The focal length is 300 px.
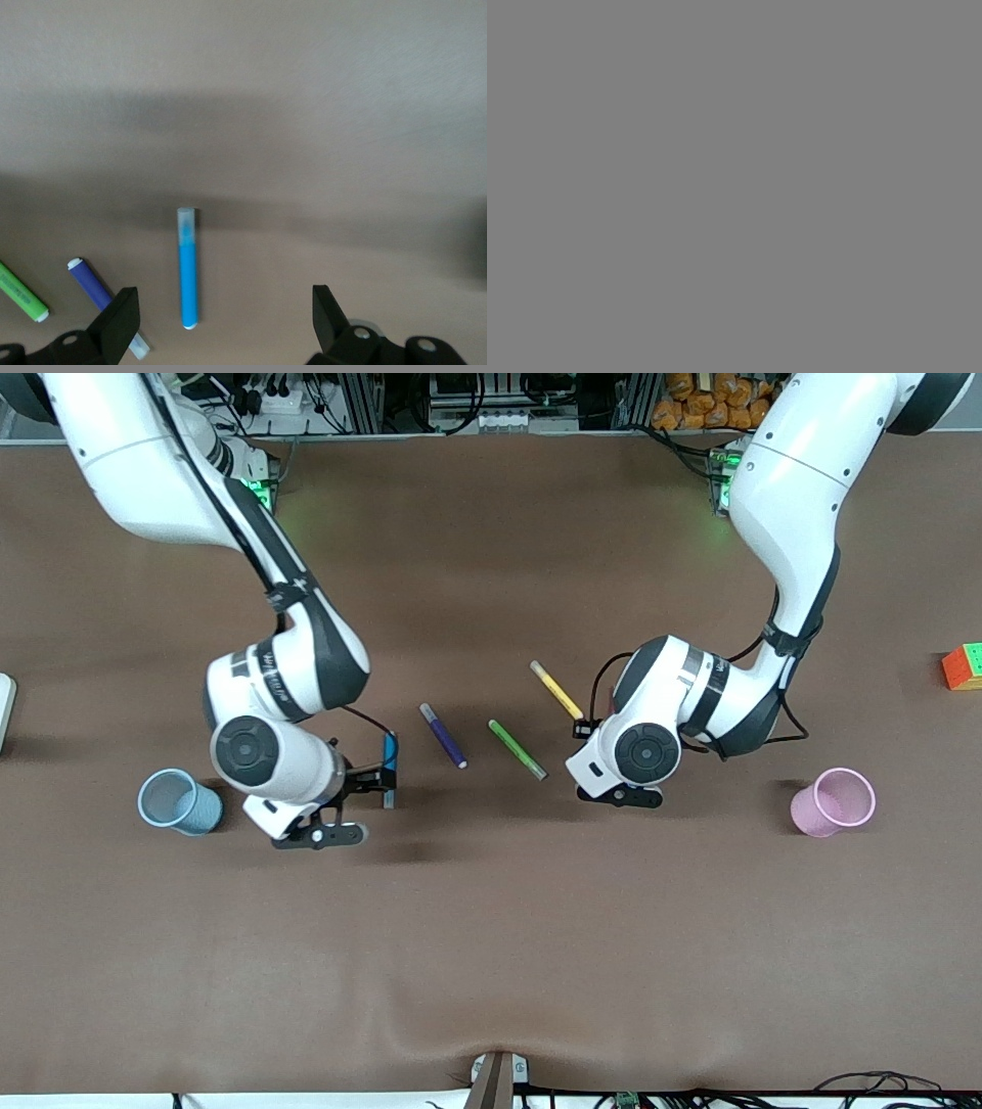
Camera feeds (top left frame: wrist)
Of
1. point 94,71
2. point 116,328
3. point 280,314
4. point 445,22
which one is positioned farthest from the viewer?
point 280,314

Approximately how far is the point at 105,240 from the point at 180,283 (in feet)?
0.290

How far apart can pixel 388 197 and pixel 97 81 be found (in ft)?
0.897

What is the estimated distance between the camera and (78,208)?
29.5cm

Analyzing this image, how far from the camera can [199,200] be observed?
0.277 metres

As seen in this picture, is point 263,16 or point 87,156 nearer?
point 263,16

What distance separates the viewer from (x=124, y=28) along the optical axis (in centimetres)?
24.2

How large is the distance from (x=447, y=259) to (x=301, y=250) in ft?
0.429

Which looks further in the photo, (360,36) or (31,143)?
(31,143)

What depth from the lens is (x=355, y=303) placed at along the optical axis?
0.939 feet

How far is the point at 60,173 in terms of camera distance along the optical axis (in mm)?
287

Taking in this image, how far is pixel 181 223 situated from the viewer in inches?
10.86

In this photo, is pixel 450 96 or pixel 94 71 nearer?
pixel 450 96

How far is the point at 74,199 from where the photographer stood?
293mm

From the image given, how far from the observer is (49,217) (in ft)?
0.993

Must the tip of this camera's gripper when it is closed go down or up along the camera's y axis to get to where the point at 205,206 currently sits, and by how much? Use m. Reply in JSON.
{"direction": "up", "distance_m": 0.038}

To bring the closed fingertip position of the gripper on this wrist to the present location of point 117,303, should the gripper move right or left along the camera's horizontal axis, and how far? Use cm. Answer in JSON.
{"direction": "left", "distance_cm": 4.5}

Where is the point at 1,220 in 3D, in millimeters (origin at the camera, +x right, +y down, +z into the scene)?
(-259, 39, 310)

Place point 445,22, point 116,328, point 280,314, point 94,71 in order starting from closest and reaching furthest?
point 116,328
point 445,22
point 94,71
point 280,314

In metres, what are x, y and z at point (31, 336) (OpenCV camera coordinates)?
(-0.258, 0.185, 0.352)

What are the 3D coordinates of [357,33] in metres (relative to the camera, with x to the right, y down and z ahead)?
(0.085, -0.115, 0.222)

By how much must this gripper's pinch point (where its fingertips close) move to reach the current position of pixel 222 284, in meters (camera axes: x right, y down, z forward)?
(-0.012, 0.043, 0.135)

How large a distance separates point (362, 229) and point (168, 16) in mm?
244

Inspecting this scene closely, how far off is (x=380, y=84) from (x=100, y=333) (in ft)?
0.795

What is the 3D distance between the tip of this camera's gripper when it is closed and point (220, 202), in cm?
11.9

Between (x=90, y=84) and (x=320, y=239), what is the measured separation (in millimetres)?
249

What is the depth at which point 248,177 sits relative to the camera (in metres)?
0.264
